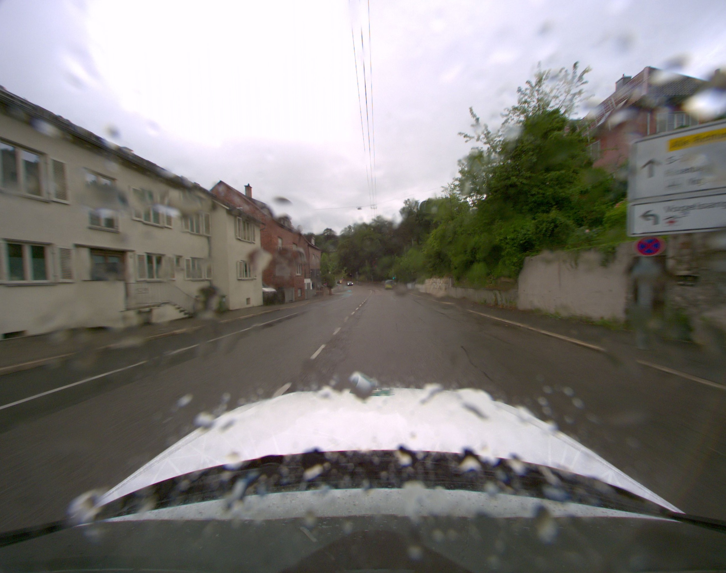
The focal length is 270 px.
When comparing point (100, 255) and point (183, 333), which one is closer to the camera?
point (183, 333)

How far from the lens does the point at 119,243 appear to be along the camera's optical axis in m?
11.1

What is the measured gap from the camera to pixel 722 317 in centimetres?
567

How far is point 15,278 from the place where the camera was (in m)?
8.04

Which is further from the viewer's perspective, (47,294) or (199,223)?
(199,223)

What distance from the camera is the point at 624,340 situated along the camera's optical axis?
6.51m

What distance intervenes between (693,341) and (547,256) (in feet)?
20.1

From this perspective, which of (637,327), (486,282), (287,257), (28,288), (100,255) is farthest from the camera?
(287,257)

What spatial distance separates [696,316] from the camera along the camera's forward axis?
20.1 ft

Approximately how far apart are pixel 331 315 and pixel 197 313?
23.2ft

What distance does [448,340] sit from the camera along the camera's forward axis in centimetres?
743

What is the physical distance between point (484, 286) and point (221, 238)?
58.1ft

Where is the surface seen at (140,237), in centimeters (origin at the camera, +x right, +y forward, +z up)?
(-1017, 1214, 208)

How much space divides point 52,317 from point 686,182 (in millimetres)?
16997

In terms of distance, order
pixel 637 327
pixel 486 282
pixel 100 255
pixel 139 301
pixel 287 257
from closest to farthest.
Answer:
pixel 637 327, pixel 100 255, pixel 139 301, pixel 486 282, pixel 287 257

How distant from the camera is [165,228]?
1359 centimetres

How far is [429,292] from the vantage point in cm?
3946

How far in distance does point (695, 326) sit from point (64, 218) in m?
18.3

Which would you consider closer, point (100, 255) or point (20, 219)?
point (20, 219)

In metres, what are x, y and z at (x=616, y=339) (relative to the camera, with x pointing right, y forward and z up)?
(6.17, 6.75, -1.34)

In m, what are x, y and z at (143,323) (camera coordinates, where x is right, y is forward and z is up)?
(-8.84, 10.68, -1.49)

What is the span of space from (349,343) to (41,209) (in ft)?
34.8

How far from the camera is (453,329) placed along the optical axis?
919cm
